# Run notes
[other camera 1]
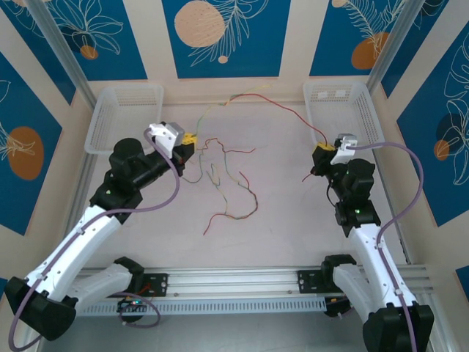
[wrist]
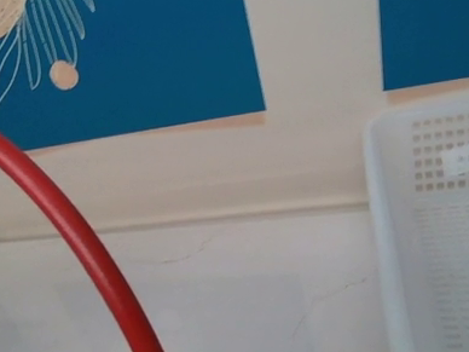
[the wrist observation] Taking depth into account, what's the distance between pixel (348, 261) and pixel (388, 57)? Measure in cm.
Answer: approx 21.0 centimeters
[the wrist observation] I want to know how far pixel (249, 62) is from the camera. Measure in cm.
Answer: About 52.4 centimeters from the camera.
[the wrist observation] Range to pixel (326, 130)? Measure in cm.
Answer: Looks like 55.4 centimeters.
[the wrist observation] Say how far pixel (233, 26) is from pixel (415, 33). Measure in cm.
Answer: It's about 17.6 centimeters.
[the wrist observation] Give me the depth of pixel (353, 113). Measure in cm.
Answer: About 54.0 centimeters from the camera.
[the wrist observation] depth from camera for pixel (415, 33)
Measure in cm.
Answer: Close to 48.9 centimeters.
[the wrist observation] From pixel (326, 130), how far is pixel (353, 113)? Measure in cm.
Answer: Roughly 3.5 centimeters in a straight line.
